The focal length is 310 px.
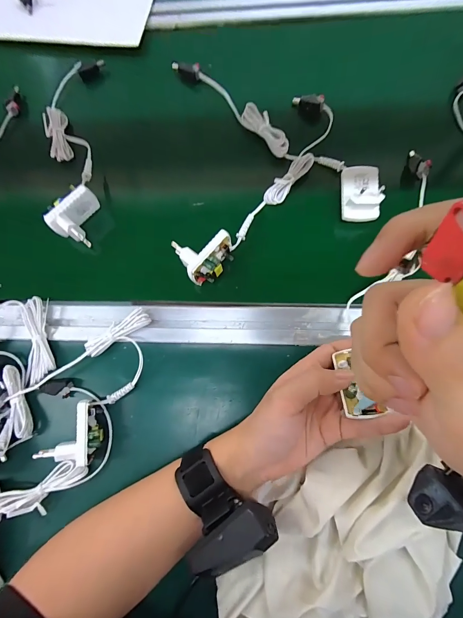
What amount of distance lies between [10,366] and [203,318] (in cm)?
21.2

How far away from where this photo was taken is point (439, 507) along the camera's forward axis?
0.180 m

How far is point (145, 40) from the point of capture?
0.446m

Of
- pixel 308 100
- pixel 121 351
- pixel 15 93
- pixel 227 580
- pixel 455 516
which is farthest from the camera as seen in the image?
pixel 15 93

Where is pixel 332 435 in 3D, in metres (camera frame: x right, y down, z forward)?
(0.087, 0.110, 0.264)

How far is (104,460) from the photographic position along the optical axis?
312 millimetres

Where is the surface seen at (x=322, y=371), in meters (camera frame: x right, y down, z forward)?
(0.067, 0.046, 0.225)

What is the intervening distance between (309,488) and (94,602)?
18.3 centimetres

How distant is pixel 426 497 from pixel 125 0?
73.8cm

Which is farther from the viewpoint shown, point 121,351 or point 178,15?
point 178,15

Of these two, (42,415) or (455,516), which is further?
(42,415)

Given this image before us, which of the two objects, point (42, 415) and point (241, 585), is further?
point (42, 415)

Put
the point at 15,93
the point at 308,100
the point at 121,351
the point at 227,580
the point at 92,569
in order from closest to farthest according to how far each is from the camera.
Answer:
the point at 92,569
the point at 227,580
the point at 121,351
the point at 308,100
the point at 15,93

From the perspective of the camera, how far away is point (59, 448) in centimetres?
28.7

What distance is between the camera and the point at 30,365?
0.337 meters

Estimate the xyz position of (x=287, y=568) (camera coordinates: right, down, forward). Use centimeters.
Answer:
(4.6, 21.3, 24.9)

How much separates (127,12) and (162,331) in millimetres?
535

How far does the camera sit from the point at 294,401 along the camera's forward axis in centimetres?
22.8

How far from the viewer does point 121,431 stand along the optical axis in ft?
1.063

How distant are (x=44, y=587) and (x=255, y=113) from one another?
508mm

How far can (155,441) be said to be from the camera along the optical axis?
1.078 ft

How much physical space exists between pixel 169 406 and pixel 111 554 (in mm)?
130

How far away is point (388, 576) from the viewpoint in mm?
244
